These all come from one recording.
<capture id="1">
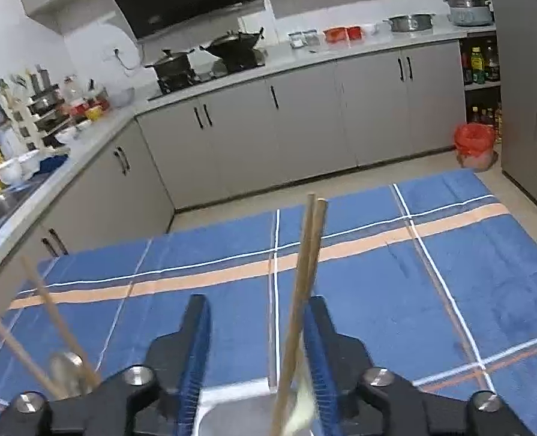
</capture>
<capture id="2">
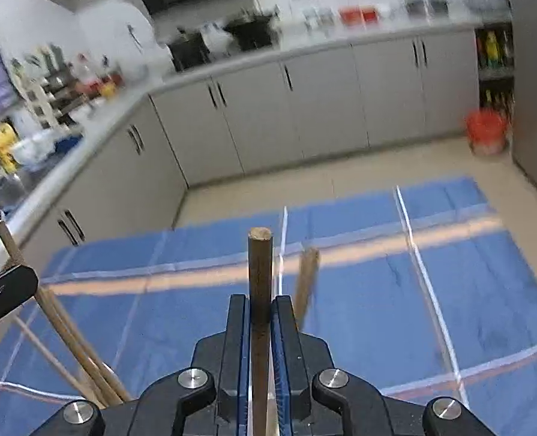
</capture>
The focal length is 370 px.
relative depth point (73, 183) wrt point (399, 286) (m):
0.81
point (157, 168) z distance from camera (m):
1.99
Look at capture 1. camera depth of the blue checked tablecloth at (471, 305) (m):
0.32
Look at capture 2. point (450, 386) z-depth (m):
0.30
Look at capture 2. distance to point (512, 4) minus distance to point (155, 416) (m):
1.16
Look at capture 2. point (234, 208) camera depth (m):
2.11
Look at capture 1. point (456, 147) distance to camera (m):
2.12
